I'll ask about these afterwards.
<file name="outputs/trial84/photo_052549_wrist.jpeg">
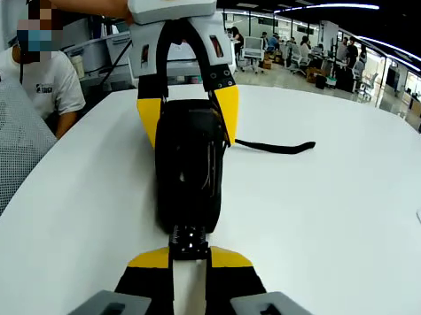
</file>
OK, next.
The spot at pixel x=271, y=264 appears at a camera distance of 11.9 cm.
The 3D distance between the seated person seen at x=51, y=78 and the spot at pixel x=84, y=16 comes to 82.9 cm.
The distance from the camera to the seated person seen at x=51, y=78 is 58.1 cm.
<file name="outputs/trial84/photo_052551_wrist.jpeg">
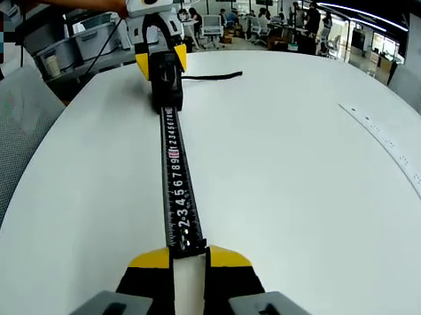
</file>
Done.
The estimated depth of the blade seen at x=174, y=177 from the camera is 16.3 cm.
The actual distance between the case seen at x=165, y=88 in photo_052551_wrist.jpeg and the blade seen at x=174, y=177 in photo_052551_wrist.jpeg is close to 14.3 cm.
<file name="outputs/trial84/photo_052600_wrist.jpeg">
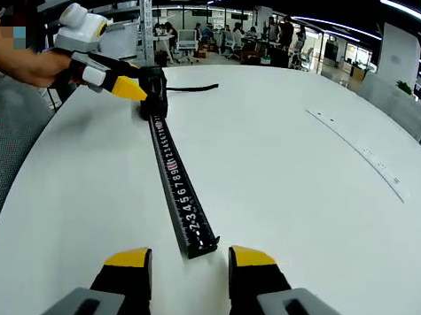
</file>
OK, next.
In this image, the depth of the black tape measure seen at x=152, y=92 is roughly 27.5 cm.
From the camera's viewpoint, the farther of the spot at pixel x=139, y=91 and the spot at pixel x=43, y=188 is the spot at pixel x=139, y=91.
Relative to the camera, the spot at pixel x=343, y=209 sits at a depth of 17.4 cm.
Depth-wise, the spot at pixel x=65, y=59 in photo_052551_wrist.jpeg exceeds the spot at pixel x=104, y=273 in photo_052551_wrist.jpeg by 80.9 cm.
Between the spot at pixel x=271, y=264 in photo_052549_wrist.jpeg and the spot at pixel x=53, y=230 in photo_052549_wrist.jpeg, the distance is 19.6 cm.
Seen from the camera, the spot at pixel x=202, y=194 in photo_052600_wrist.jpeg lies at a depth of 18.6 cm.
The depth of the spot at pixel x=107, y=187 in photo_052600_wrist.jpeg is 18.0 cm.
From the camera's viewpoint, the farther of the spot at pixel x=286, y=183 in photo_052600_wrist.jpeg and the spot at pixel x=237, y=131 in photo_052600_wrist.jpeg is the spot at pixel x=237, y=131 in photo_052600_wrist.jpeg.
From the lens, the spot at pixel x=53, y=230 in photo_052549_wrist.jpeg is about 12.2 cm away.
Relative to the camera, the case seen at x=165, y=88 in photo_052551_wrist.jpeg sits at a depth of 24.3 cm.
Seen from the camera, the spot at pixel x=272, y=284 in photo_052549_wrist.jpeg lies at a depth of 10.6 cm.
